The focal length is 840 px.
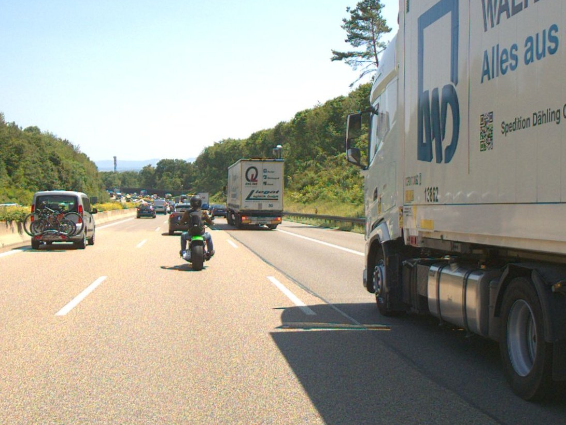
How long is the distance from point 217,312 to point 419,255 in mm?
2859

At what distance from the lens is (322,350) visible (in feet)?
28.3

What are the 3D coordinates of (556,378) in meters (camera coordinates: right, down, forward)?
(2.01, 1.16, 6.41)

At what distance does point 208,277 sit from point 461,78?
30.3 feet

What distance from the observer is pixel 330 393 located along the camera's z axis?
6.67 meters

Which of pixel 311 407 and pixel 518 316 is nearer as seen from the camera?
pixel 311 407

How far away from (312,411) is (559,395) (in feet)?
5.91

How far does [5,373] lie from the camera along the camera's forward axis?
7118 mm

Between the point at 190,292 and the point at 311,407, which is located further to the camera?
the point at 190,292

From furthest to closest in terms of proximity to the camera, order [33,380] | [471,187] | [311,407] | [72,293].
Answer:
[72,293] > [471,187] > [33,380] > [311,407]

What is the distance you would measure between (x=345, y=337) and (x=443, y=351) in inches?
48.0

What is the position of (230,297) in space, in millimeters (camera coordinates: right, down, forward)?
(-847, 1290, 13413)

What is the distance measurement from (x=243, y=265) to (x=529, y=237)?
43.3 feet

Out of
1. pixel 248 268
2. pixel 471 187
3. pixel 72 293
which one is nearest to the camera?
pixel 471 187

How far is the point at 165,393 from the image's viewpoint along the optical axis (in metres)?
6.65

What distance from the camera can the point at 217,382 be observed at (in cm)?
696

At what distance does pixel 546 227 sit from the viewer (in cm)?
650

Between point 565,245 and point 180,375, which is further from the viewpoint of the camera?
point 180,375

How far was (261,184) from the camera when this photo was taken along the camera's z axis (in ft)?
159

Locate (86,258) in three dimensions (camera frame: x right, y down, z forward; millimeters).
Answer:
(-5191, 1168, 21798)

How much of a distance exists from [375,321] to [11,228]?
69.3 feet

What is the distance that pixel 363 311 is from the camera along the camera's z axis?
1202 centimetres

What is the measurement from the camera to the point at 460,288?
8481 mm
